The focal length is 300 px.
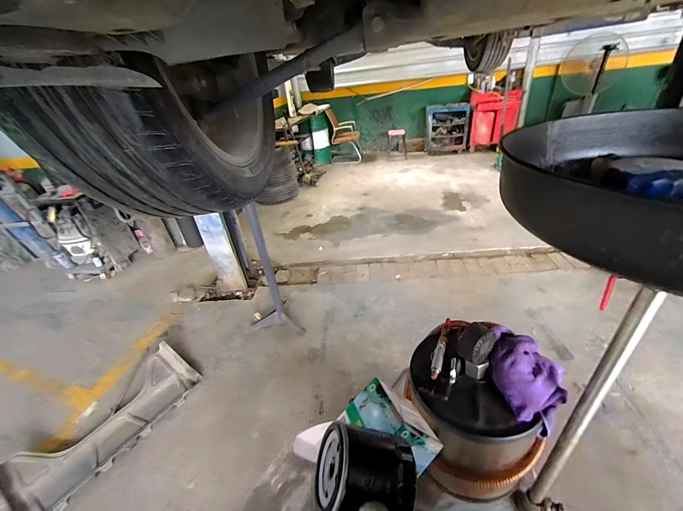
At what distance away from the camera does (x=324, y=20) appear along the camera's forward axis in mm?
809

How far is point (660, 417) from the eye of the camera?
4.976 ft

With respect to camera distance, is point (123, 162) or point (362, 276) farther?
point (362, 276)

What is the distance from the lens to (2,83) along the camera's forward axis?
0.257m

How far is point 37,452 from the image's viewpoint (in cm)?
177.2

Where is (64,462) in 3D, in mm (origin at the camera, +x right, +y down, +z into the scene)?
(-1522, 1139, 1672)

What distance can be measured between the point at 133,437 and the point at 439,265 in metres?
2.515

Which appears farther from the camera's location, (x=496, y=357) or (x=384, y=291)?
(x=384, y=291)

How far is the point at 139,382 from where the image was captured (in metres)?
2.042

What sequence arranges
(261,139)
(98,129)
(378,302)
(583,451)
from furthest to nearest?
1. (378,302)
2. (583,451)
3. (261,139)
4. (98,129)

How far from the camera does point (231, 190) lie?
1.868 feet

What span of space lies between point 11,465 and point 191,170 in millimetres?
2223

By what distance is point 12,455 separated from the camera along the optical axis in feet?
5.640

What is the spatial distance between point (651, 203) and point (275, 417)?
6.641ft

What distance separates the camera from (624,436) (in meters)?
1.453

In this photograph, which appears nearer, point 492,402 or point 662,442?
point 492,402

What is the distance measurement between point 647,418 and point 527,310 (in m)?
0.789

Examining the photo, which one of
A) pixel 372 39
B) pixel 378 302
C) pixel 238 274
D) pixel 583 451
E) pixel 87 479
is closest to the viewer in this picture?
pixel 372 39

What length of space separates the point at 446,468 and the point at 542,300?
2244 millimetres

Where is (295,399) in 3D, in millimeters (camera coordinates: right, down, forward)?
(-279, 879, 1857)

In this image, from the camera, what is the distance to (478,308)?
2.229 m

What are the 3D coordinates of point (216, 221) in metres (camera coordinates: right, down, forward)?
(-0.986, -0.267, 2.405)

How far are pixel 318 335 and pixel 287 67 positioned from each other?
1906 millimetres
